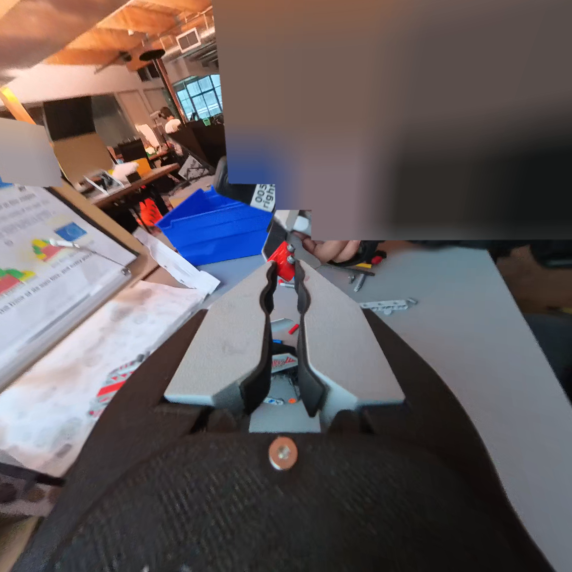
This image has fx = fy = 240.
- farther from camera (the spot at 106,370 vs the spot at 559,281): the spot at 559,281
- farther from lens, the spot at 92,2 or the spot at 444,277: the spot at 92,2
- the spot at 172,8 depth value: 480.8 cm
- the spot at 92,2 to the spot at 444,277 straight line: 597.2 cm
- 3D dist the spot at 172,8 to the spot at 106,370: 752.9 cm
